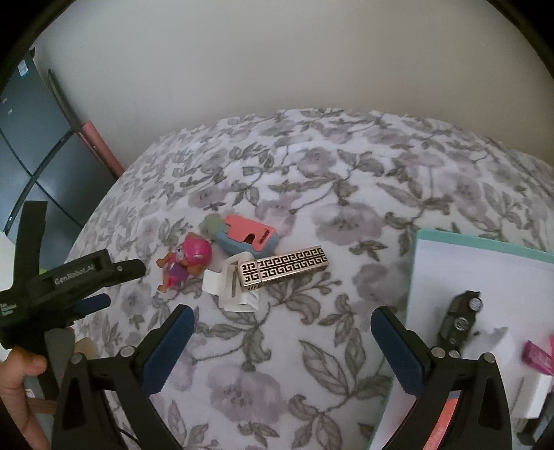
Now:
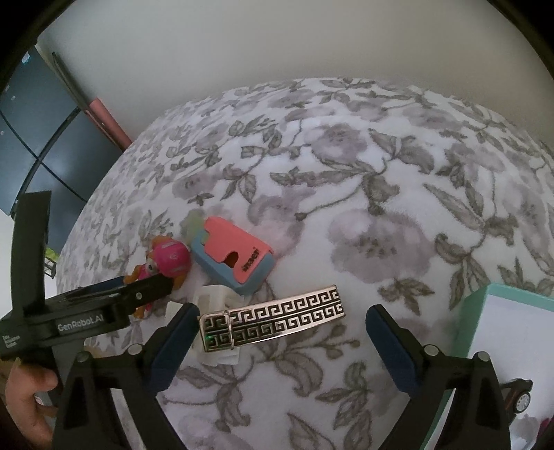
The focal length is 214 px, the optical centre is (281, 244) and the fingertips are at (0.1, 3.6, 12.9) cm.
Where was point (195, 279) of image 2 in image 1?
[219, 260]
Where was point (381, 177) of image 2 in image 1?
[345, 182]
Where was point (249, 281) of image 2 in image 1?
[263, 250]
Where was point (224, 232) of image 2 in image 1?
[242, 222]
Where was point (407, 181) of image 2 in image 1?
[363, 182]
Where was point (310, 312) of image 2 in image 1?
[306, 260]
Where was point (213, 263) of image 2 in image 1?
[236, 243]
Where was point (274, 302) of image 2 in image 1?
[284, 254]
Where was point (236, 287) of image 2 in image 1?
[255, 254]
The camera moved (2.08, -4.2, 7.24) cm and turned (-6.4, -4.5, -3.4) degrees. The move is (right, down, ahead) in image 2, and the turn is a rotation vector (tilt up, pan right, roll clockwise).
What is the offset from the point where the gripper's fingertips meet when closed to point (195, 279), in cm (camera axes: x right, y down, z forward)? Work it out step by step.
In image 1: (219, 260)
Lens distortion: small
Corrected for the turn = (219, 260) rotated by (6.4, 4.5, 3.4) degrees = (237, 233)
Shift in y = 233 − 279 = -46 px
Pixels from centre = 233 − 244 = -11 px
Depth = (focal length × move down − pixels from centre × move ahead) ÷ shift = (214 × (-4.2) − (-11) × 7.24) ÷ (-46) = (-898.8 − (-79.64)) ÷ (-46) = -819.16 ÷ (-46) = 17.8 cm
Right of the camera ≈ -7.6 cm
Down from the camera ≈ 3.1 cm
Offset = (right, down, depth) − fingertips = (-7.6, 3.1, 17.8) − (0.1, 3.6, 12.9) = (-7.7, -0.5, 4.9) cm
Between the fingers? no
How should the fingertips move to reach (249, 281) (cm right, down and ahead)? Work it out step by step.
In image 1: (263, 250)
Lens distortion: small
Corrected for the turn = (263, 250) rotated by (6.4, 4.5, 3.4) degrees = (280, 225)
Shift in y = 225 − 281 = -56 px
Pixels from centre = 225 − 244 = -19 px
Depth = (focal length × move down − pixels from centre × move ahead) ÷ shift = (214 × (-4.2) − (-19) × 7.24) ÷ (-56) = (-898.8 − (-137.56)) ÷ (-56) = -761.24 ÷ (-56) = 13.6 cm
Right of the camera ≈ -2.1 cm
Down from the camera ≈ 2.5 cm
Offset = (right, down, depth) − fingertips = (-2.1, 2.5, 13.6) − (0.1, 3.6, 12.9) = (-2.2, -1.1, 0.7) cm
Between the fingers? maybe
